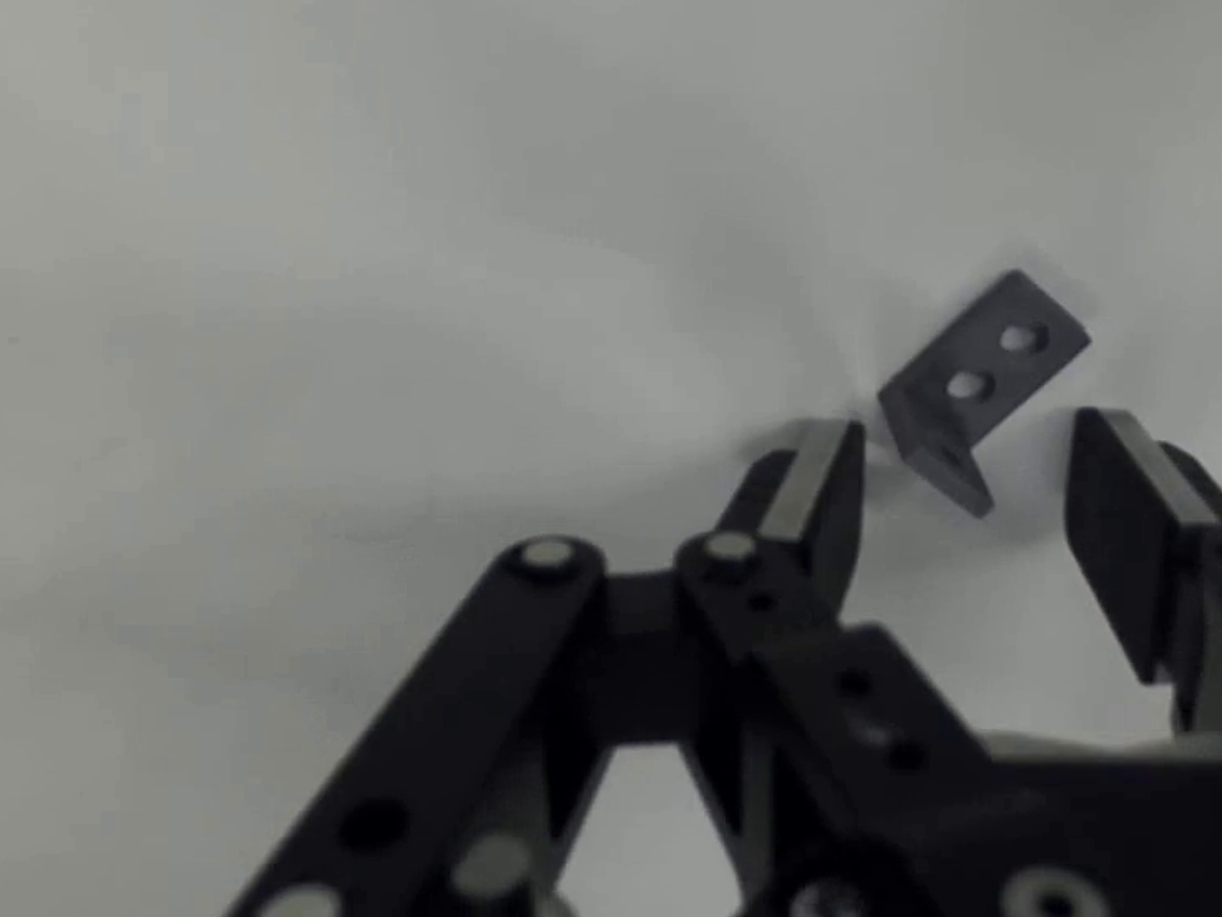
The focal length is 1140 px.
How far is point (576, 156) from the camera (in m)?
0.140
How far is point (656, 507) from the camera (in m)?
0.165
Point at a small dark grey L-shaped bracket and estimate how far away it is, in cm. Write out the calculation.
Position in the image: (1002, 364)
Endpoints: (915, 471), (1062, 306)
Size in pixels = √((1062 - 915)² + (471 - 306)²) = 221 px
Physical size ≈ 3.0 cm
Distance = focal length · physical size / size in pixels = 1140 · 3.0 / 221 = 15.5 cm
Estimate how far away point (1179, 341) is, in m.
0.162
